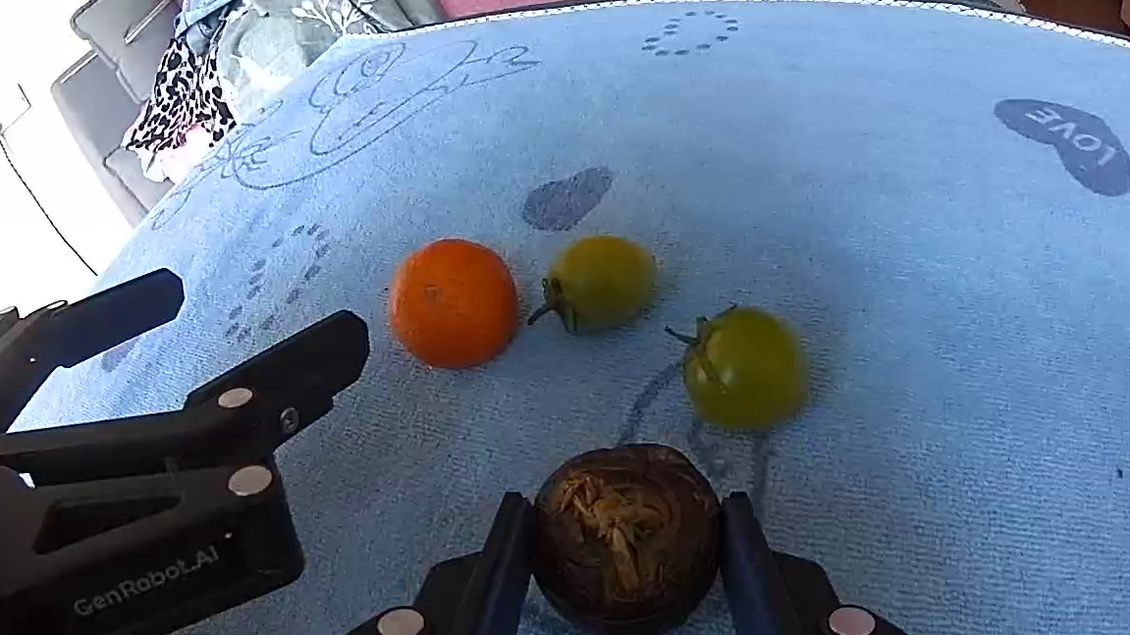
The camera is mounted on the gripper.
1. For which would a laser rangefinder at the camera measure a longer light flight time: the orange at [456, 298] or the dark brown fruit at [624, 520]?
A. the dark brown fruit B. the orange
B.
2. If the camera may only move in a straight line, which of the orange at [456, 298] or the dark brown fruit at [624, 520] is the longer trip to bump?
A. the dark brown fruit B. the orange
B.
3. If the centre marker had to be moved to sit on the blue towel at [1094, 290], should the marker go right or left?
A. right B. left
A.
